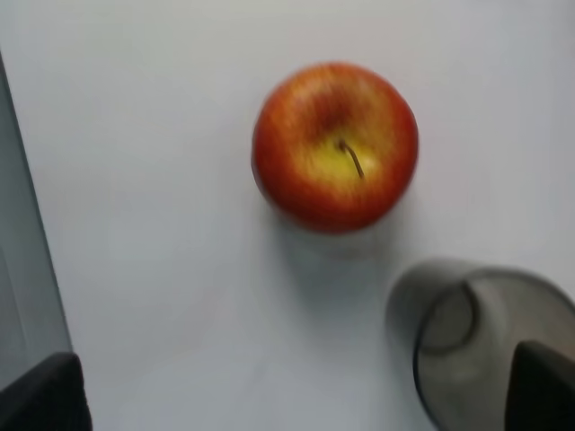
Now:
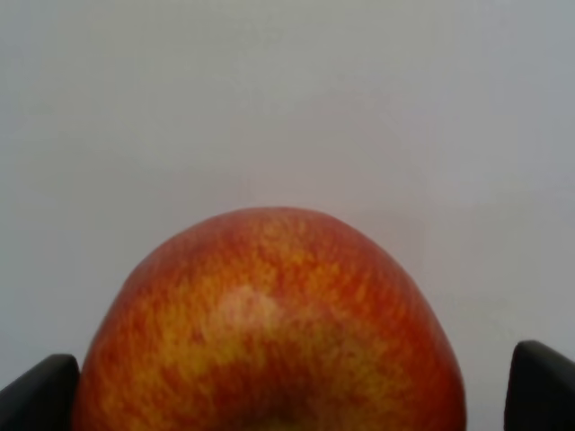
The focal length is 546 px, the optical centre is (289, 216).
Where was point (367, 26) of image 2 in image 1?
out of view
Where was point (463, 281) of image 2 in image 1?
[428, 107]
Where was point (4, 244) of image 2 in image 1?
[190, 124]
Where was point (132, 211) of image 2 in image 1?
[255, 95]
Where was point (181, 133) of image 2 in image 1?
[276, 50]
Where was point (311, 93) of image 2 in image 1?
[336, 21]
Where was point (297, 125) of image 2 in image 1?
[332, 37]
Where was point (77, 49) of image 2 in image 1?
[225, 18]
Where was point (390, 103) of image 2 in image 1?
[374, 20]
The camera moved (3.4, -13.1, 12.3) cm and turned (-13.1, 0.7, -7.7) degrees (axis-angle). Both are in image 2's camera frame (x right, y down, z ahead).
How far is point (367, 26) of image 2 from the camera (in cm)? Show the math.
In image 1: out of view, so can't triangulate
Estimated depth: about 13.2 cm
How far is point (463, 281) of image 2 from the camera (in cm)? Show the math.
In image 1: (428, 107)
Lens distortion: small
Corrected for the turn = (428, 107) rotated by (13.1, -0.7, 7.7) degrees = (454, -9)
Disparity in y = -9 - 281 = -290 px
Pixels from centre = -9 - 216 = -225 px
Depth = (focal length * move down - pixels from centre * move ahead) / disparity = (546 * (-13.1) - (-225) * 12.3) / (-290) = (-7152.6 - (-2767.5)) / (-290) = -4385.1 / (-290) = 15.1 cm
